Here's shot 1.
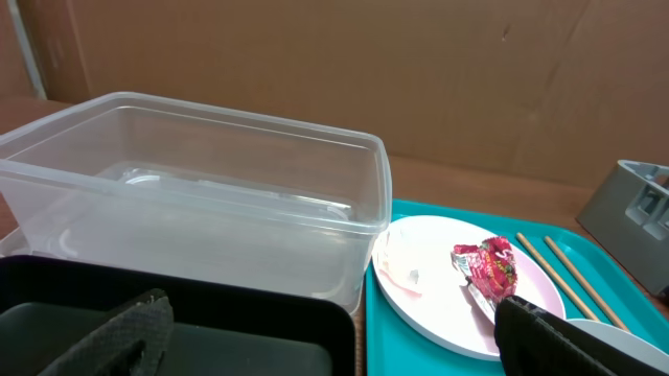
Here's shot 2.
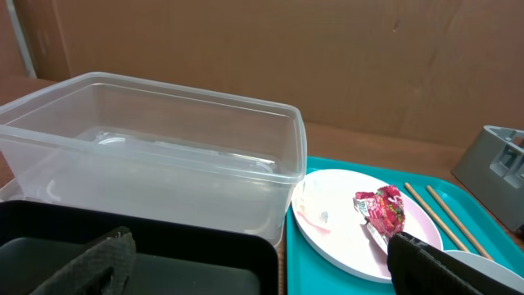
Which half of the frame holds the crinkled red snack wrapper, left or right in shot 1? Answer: Right.
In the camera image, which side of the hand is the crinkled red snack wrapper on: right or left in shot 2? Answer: Right.
